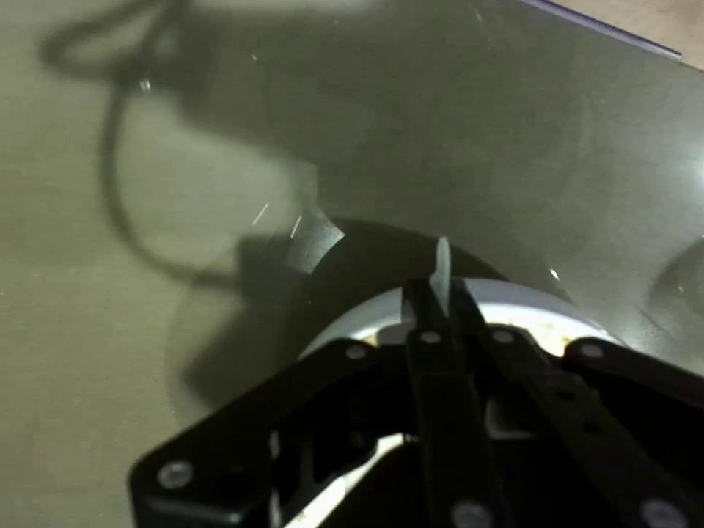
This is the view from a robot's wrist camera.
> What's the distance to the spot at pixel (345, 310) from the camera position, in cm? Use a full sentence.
Looking through the camera, the spot at pixel (345, 310) is about 25.1 centimetres away.
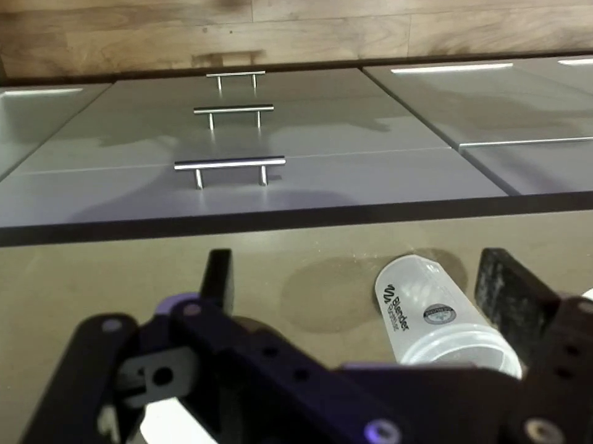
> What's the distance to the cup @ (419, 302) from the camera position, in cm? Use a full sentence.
Looking through the camera, the cup @ (419, 302) is about 38.8 centimetres away.
